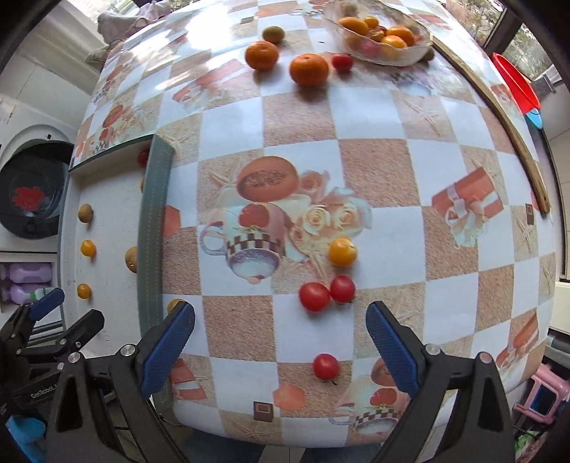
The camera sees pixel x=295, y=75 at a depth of six inches.
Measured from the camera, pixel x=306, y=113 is seven inches away.
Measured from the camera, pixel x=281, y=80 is seven inches away.
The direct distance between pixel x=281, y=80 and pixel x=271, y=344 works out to ten inches.
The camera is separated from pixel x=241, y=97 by seven inches.
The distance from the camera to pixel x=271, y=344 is seven inches.
